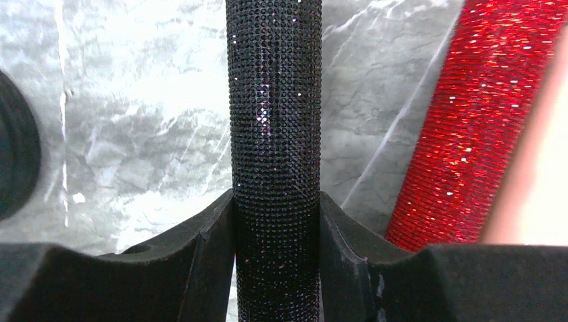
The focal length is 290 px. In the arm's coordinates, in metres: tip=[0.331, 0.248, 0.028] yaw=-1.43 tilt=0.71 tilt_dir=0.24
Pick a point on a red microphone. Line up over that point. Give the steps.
Red microphone: at (469, 121)
Going straight down, the gripper lands at: (278, 196)
Offset right in the picture ≈ 0.083 m
Offset up in the picture ≈ 0.039 m
Picture right, in the arm's axes = (cos(yaw), sin(yaw)) = (cos(-1.43), sin(-1.43)) = (0.140, -0.990)
Picture up, in the arm's axes = (-sin(yaw), cos(yaw)) = (0.990, 0.140)
Move = offset right * picture right + offset up * picture up = 0.083 * (0.140, -0.990) + 0.039 * (0.990, 0.140) = (0.050, -0.077) m
New position = tip + move = (0.331, 0.248) + (0.050, -0.077) = (0.381, 0.171) m
Length of the move = sqrt(0.050^2 + (-0.077)^2) = 0.092 m
Lined up before the move (within 0.02 m)? 0.092 >= 0.02, so no
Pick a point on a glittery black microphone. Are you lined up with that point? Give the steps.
Glittery black microphone: at (274, 121)
Going straight down, the gripper lands at: (278, 196)
Offset right in the picture ≈ 0.003 m
Offset up in the picture ≈ 0.039 m
Picture right, in the arm's axes = (cos(yaw), sin(yaw)) = (cos(-1.43), sin(-1.43)) = (0.140, -0.990)
Picture up, in the arm's axes = (-sin(yaw), cos(yaw)) = (0.990, 0.140)
Move = offset right * picture right + offset up * picture up = 0.003 * (0.140, -0.990) + 0.039 * (0.990, 0.140) = (0.039, 0.002) m
New position = tip + move = (0.331, 0.248) + (0.039, 0.002) = (0.370, 0.250) m
Length of the move = sqrt(0.039^2 + 0.002^2) = 0.039 m
Lined up (within 0.02 m)? 0.039 >= 0.02, so no
